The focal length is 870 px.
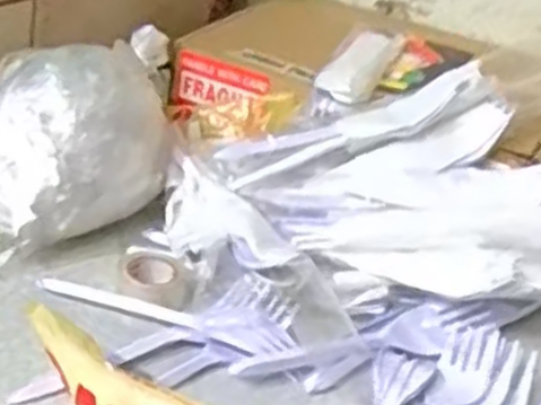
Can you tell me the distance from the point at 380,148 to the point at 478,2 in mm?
251

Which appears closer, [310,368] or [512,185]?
[310,368]

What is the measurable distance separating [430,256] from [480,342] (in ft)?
0.175

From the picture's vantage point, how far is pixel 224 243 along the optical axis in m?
0.494

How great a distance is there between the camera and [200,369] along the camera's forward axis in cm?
44.6

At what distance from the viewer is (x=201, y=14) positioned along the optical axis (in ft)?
2.533

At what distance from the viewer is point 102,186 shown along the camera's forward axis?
1.639 feet

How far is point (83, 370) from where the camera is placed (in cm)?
36.1

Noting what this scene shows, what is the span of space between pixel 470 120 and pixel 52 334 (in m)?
0.310

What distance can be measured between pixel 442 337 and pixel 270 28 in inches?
13.49

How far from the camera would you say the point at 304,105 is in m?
0.608

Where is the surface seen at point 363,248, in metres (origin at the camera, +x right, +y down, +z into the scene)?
(0.050, 0.026, 0.505)

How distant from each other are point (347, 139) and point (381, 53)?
142mm

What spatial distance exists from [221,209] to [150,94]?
0.084 meters

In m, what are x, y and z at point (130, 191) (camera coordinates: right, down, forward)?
(-0.084, -0.007, 0.517)

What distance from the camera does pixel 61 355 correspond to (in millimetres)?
372

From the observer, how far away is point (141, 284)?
1.555 feet

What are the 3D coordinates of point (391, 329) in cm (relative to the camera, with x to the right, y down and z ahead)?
(6.3, 6.9, 48.6)

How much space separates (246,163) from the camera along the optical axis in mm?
547
